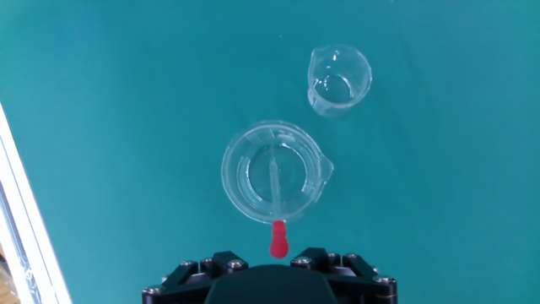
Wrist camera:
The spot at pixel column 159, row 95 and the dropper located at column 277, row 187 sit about 17.5 centimeters from each other.
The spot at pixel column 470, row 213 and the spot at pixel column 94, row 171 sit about 42.6 centimeters from each other.
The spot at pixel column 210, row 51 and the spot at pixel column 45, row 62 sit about 19.9 centimeters from each other.
